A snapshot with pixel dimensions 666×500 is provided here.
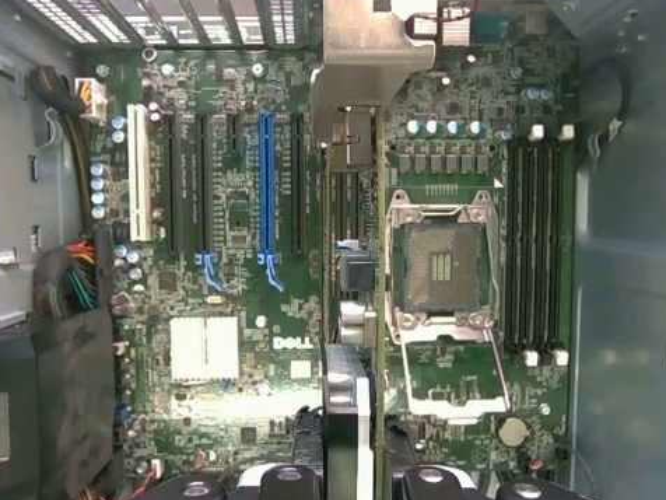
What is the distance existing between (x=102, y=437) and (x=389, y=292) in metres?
0.201

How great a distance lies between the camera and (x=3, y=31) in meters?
0.271

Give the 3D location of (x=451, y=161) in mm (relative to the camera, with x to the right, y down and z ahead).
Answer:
(77, -58, 364)

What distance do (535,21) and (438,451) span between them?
28.7 cm

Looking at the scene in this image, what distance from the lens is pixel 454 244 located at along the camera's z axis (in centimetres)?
37.0

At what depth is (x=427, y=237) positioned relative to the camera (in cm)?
36.9

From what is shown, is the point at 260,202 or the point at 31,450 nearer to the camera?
the point at 31,450

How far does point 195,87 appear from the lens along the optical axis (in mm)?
359

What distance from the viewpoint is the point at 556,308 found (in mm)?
375

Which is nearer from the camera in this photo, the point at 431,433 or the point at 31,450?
the point at 31,450

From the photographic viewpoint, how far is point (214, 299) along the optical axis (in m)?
0.363

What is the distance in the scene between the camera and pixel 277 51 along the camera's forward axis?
0.361 m

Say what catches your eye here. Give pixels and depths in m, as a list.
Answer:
- gpu [351, 385]: 0.136 m
- CPU socket [444, 265]: 0.370 m

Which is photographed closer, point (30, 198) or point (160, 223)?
point (30, 198)

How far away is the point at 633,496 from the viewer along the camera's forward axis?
0.986ft

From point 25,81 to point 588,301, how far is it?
1.179ft

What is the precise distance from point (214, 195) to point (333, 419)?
258 mm

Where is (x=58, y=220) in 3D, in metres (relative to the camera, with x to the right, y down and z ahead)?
(-0.165, -0.018, 0.327)
